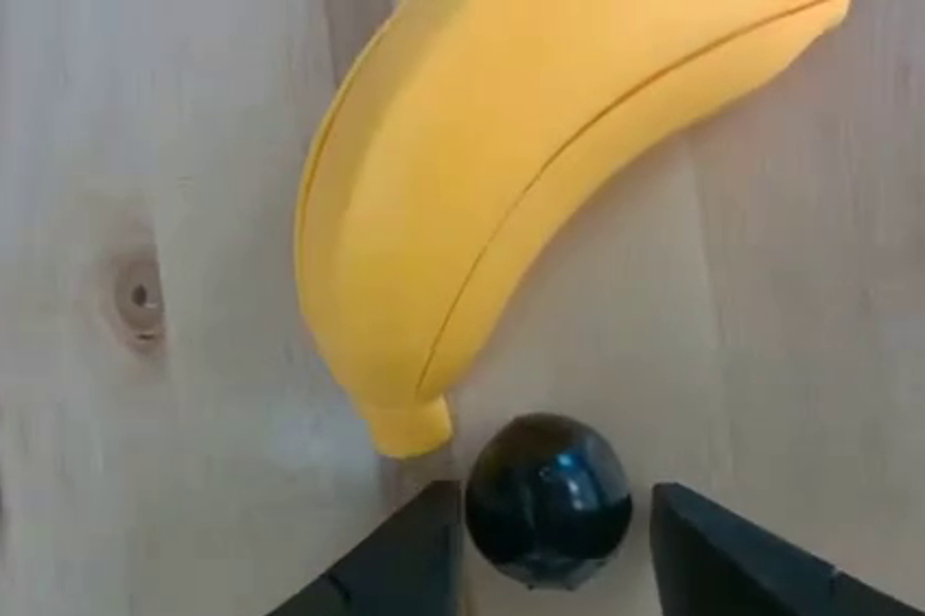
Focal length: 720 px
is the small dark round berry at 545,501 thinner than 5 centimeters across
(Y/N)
Y.
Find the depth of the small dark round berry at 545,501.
Approx. 9.4 centimeters.
